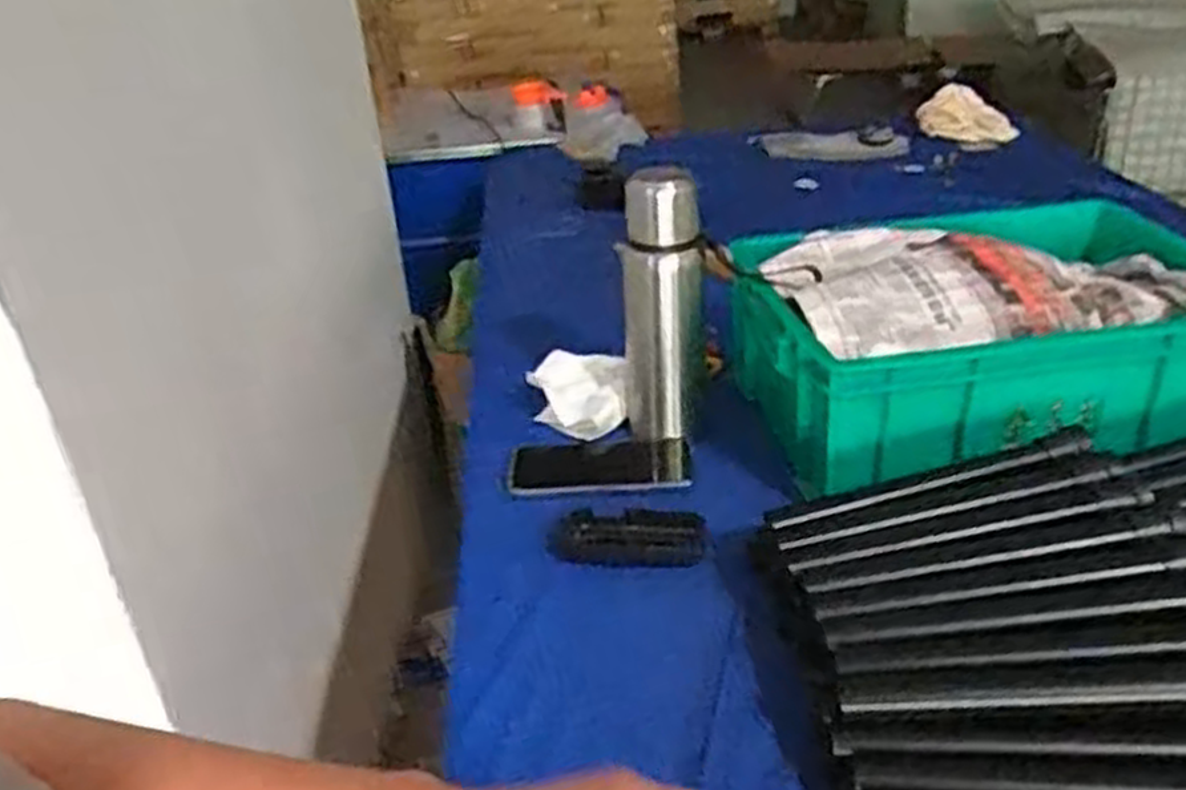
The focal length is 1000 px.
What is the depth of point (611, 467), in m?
0.890
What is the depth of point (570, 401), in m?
0.967
